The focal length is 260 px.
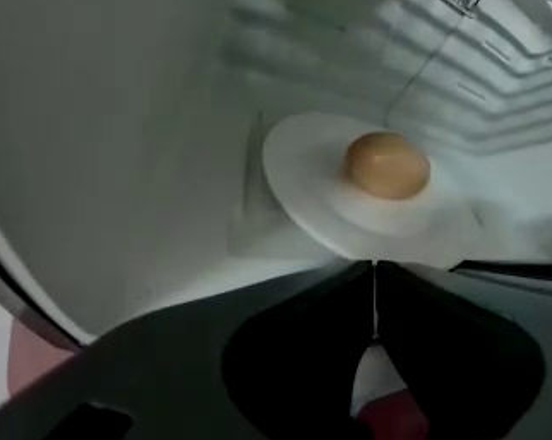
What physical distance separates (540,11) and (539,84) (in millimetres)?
93

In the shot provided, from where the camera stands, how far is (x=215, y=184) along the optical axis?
0.135m

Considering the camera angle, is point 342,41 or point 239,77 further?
point 239,77

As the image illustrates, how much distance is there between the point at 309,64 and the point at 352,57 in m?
0.041

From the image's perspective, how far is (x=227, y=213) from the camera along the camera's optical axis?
0.129 metres

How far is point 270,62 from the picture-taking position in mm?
204

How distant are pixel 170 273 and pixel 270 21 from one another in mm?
191

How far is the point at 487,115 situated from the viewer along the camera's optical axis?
23.8 centimetres

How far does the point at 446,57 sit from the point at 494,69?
3.05 inches

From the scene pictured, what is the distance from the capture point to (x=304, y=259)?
12.5cm

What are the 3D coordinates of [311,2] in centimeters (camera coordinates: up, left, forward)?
(17.0, -1.5, 16.0)

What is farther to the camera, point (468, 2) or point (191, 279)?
point (468, 2)

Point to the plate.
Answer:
(307, 197)

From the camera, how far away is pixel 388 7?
15.6cm

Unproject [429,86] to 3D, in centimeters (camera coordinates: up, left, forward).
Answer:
(14.0, -15.8, 21.5)

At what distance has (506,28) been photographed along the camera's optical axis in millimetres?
146

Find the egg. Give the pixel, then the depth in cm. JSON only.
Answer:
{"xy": [388, 163], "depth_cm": 13.5}

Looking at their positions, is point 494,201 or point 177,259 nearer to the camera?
point 177,259

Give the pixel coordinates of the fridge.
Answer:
[84,12]

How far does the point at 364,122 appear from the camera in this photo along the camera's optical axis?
0.231 meters
